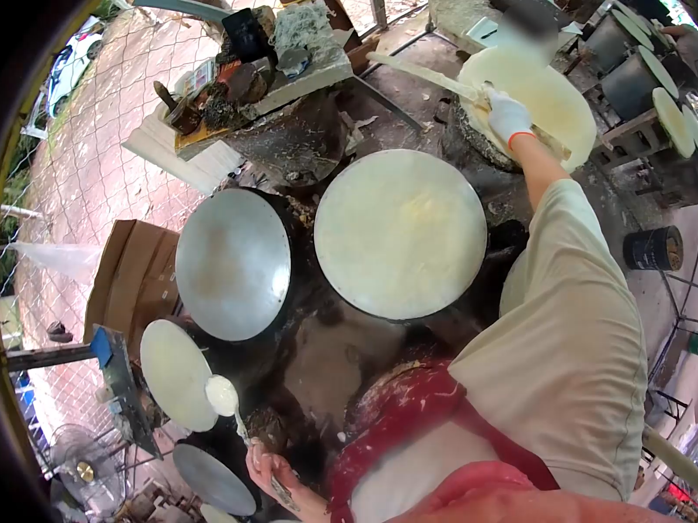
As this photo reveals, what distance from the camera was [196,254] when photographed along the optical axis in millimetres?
629

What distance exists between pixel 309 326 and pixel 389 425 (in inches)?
45.01

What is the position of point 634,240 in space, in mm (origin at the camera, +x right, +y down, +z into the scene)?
(1940, -199, 1048)

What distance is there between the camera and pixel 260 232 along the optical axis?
615mm

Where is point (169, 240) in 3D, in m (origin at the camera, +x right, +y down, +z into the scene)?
(-1.010, -0.129, 1.257)

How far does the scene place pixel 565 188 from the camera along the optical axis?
0.26 m

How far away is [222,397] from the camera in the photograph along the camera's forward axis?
464 mm

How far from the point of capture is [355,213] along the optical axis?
59.7cm

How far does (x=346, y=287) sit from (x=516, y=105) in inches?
21.31

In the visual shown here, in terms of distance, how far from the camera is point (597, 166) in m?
1.16

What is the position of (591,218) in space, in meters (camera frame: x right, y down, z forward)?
(0.287, -0.059, 0.222)

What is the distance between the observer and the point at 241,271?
0.62m

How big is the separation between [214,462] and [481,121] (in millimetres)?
1201

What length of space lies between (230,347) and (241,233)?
549 mm

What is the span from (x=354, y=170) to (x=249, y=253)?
313 mm

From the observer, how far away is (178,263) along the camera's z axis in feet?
2.15

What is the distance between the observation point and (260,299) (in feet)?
2.02
